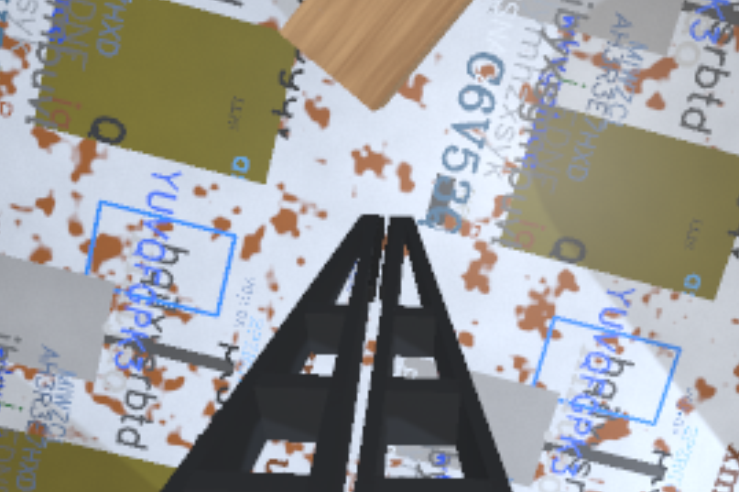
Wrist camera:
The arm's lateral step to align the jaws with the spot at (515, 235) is 3.5 cm to the right.
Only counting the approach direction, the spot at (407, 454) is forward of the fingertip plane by 2.3 cm.
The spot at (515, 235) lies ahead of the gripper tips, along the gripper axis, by 5.7 cm.
